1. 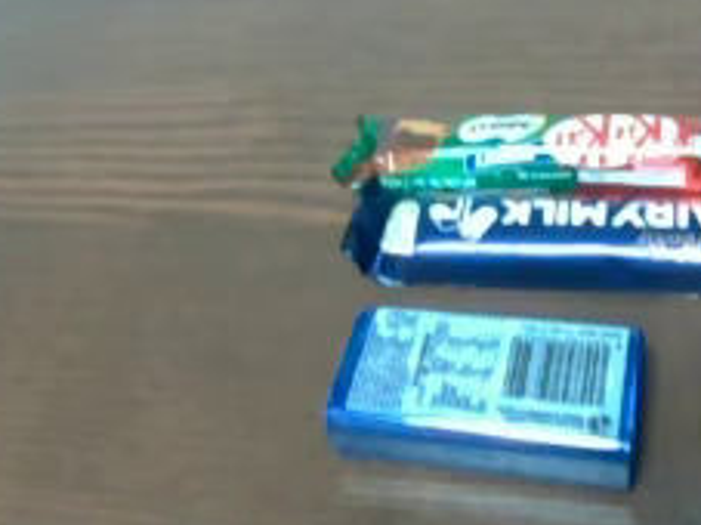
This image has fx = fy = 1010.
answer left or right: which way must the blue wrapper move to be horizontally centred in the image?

left

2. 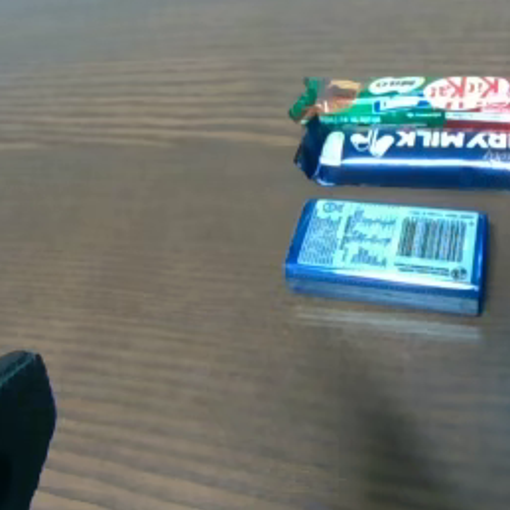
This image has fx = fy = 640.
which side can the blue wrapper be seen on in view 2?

right

